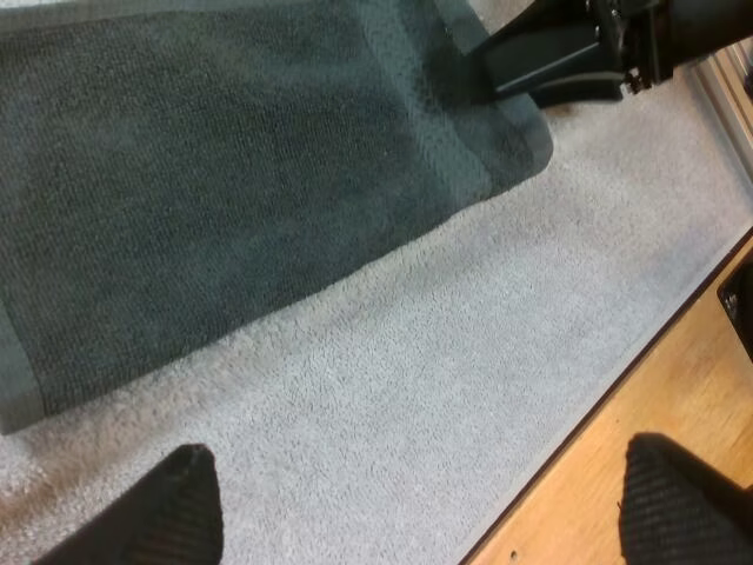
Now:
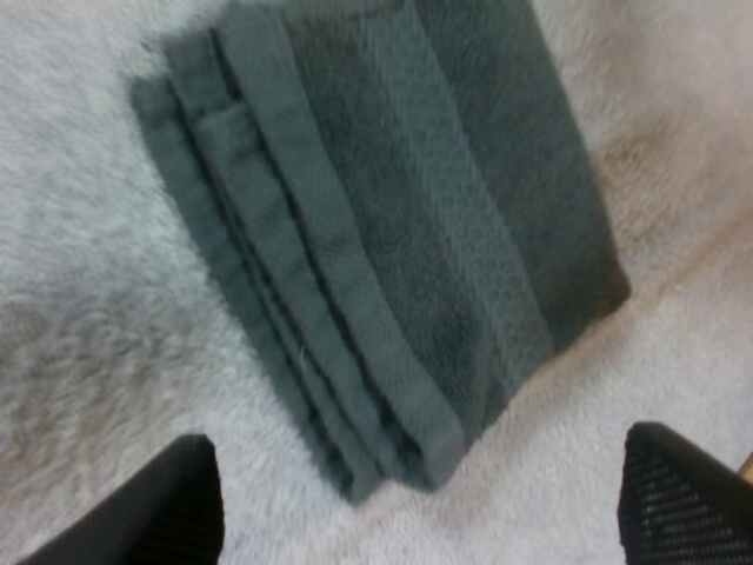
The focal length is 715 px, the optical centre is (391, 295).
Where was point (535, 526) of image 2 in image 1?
[450, 344]
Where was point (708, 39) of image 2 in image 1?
out of view
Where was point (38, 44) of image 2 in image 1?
out of view
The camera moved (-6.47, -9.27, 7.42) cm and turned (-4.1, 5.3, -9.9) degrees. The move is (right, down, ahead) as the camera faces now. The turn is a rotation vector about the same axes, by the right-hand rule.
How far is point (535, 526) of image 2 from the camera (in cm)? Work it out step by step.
In image 1: (450, 344)
Lens distortion: small
Corrected for the turn = (450, 344) rotated by (4.1, -5.3, 9.9) degrees = (379, 297)
Parallax in y = 297 - 526 = -229 px
Pixels from centre = 297 - 295 = 2 px
Depth = (focal length * move down - pixels from centre * move ahead) / parallax = (715 * (-9.27) - 2 * 7.42) / (-229) = (-6628.05 - 14.84) / (-229) = -6642.89 / (-229) = 29.0 cm
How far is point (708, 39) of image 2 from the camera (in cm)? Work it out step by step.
In image 1: out of view, so can't triangulate
Depth by eye ≈ 38.6 cm
